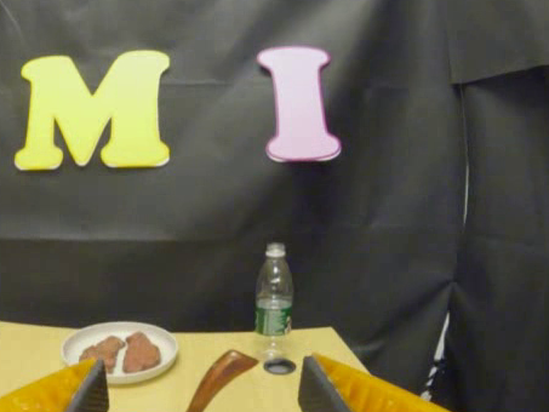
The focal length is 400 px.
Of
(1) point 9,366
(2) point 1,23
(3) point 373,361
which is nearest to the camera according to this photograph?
(1) point 9,366

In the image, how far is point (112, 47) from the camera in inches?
31.06

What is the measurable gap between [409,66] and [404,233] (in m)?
0.487

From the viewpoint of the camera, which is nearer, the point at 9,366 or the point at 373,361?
the point at 9,366

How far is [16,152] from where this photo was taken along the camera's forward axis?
2.428 ft

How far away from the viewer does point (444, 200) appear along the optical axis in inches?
37.69

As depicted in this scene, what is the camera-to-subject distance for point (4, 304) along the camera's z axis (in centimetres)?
73.5

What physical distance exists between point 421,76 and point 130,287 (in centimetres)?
93.0

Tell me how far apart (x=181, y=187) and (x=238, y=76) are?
31.7 centimetres

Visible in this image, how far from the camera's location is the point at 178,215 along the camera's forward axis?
2.713 ft

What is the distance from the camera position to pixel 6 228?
73.5 cm

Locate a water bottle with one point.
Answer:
(274, 302)

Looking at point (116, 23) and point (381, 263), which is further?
point (381, 263)

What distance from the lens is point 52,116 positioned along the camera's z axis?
2.489 feet

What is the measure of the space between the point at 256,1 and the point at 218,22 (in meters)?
0.116

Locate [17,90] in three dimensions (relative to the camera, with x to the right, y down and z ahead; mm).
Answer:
(-580, -315, 731)

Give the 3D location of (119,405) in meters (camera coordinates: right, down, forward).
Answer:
(-0.203, 0.320, 0.453)

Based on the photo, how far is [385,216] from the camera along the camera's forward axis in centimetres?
95.1
